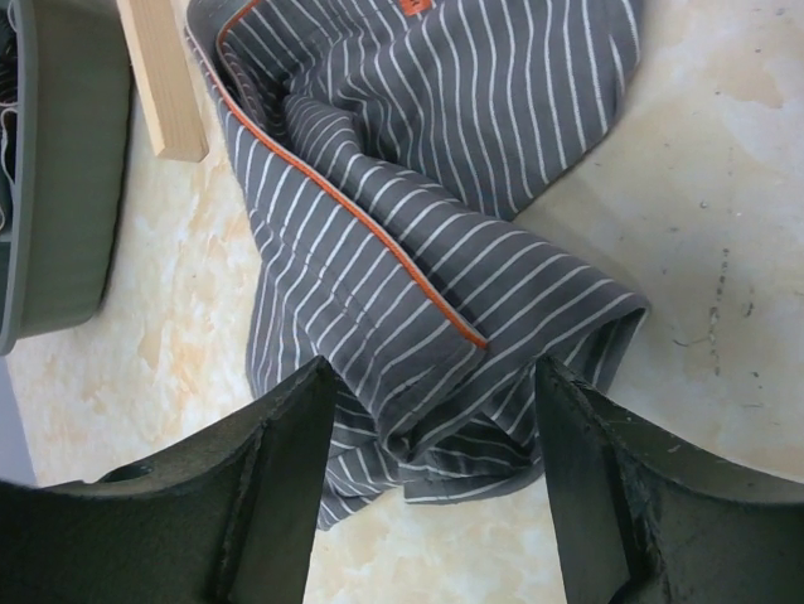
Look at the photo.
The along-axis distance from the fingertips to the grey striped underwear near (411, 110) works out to 76 mm.
